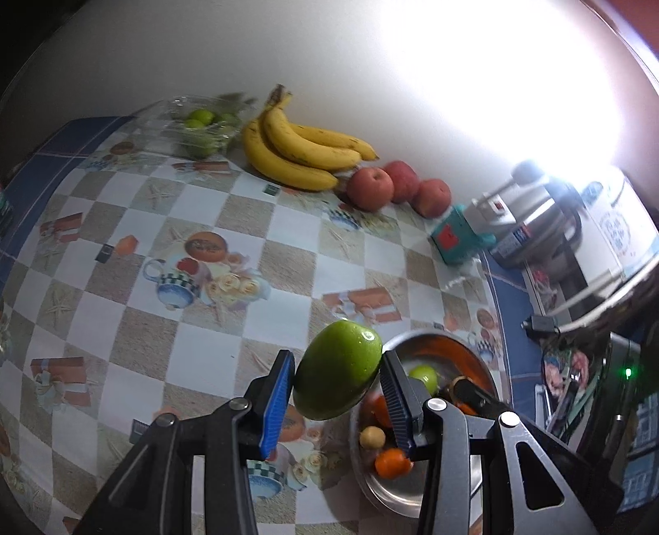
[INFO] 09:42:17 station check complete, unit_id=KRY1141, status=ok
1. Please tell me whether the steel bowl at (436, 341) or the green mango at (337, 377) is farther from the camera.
steel bowl
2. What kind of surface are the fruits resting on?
They are on a table with a checkered covering printed with cups and other pictures.
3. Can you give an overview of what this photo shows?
A two-fingered black gripper with blue pads holds a green mango above a table with a checkered, food-themed covering. A metal bowl with several fruits sits beneath it on the right, while bananas, three red apples and a clear container of green items are near the wall. Kitchen-type items and other clutter crowd the right side.
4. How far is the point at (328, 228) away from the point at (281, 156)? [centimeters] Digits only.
13.5
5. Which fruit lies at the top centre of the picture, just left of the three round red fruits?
A bunch of bananas
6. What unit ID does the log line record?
The unit ID recorded is KRY1141.
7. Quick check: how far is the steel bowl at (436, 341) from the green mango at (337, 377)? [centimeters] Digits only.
23.2
